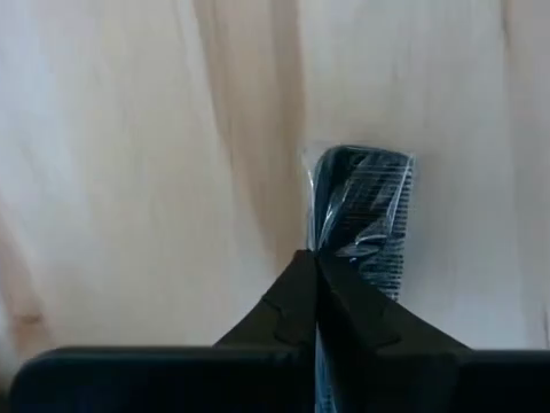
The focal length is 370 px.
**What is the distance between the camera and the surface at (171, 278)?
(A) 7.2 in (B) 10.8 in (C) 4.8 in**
C

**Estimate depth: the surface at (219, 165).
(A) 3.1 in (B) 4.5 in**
B

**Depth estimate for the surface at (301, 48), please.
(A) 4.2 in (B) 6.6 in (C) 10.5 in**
A

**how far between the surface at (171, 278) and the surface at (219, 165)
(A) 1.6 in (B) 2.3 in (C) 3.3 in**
A

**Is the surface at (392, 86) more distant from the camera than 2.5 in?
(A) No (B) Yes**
B

